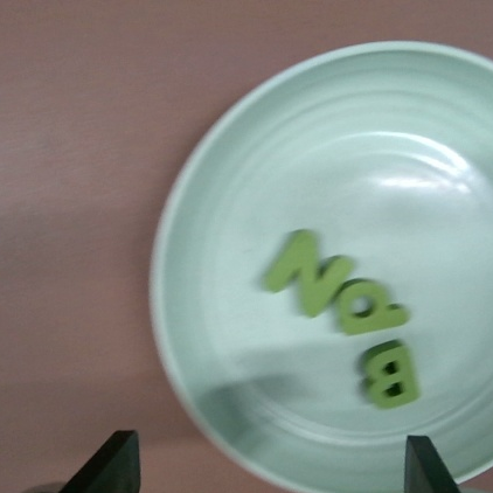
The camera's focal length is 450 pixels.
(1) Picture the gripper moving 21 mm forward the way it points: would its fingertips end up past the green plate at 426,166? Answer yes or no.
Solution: no
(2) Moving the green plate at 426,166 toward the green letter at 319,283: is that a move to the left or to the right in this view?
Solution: left
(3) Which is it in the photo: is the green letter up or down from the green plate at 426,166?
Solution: down
